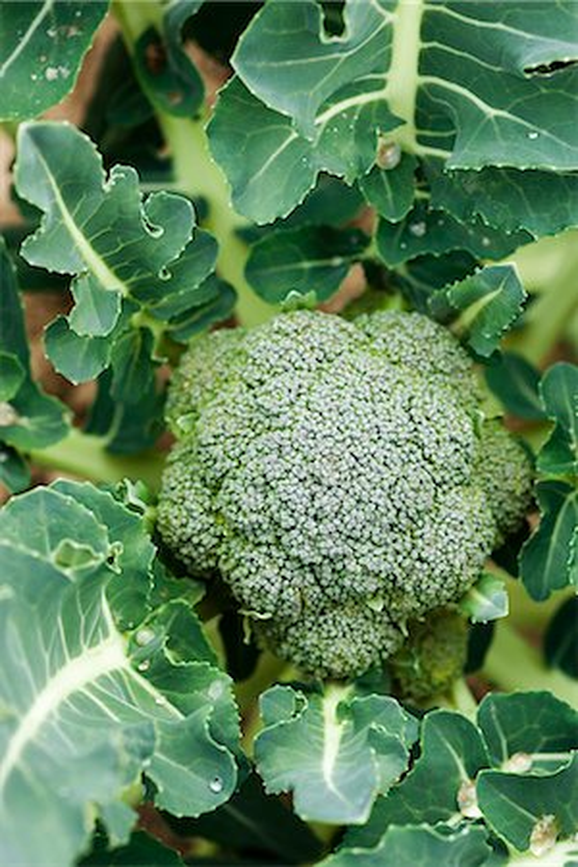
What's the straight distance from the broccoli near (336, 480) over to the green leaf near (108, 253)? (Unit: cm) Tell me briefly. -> Just about 12.5 centimetres.
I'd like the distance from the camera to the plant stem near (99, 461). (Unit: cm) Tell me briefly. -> Roughly 101.7 centimetres.
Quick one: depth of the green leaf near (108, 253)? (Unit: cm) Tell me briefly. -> I'd estimate 86.2 centimetres.
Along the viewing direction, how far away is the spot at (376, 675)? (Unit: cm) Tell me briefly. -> I'd estimate 90.2 centimetres.
